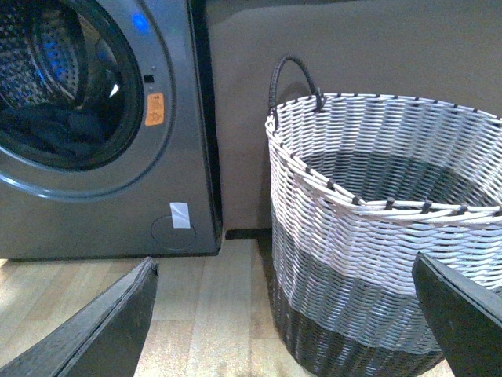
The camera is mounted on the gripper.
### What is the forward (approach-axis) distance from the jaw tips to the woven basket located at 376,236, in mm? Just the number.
189

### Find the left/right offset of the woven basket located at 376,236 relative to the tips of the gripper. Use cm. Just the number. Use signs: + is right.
+13

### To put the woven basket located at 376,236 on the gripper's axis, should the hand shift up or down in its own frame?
down

